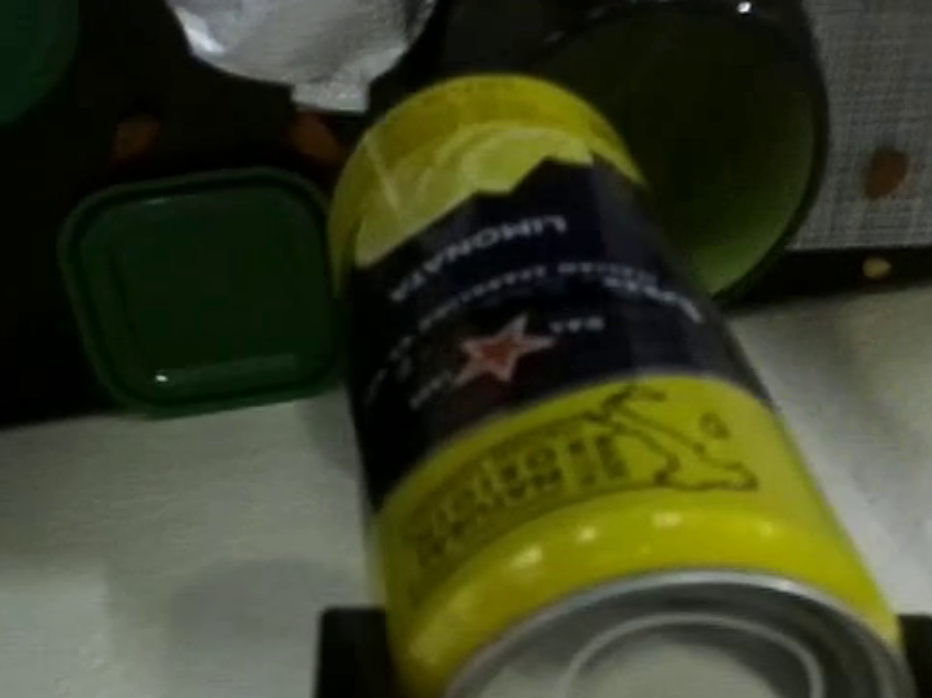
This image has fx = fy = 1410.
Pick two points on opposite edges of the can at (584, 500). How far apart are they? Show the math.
Actual size ≈ 4.8 cm
Edges: (373, 532), (804, 468)
Size in the image = √((804 - 373)² + (532 - 468)²) = 436 px
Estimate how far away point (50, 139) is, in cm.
42.9
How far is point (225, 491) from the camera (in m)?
0.475
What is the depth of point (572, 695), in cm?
14.3
